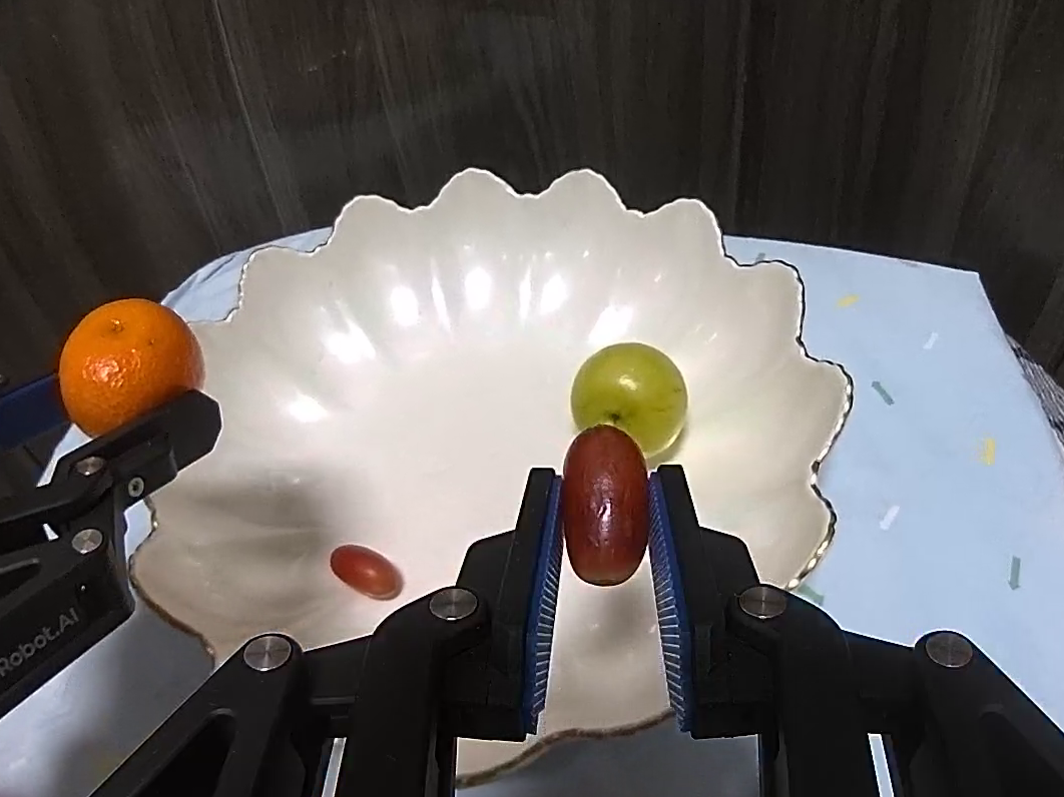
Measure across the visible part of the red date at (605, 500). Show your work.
Actual size ~ 3.3 cm
Opposite edges: (605, 426), (605, 587)
Size in pixels = 587 - 426 = 161 px
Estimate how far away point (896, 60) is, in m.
0.38
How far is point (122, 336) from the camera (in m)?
0.13
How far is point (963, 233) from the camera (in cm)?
37.8
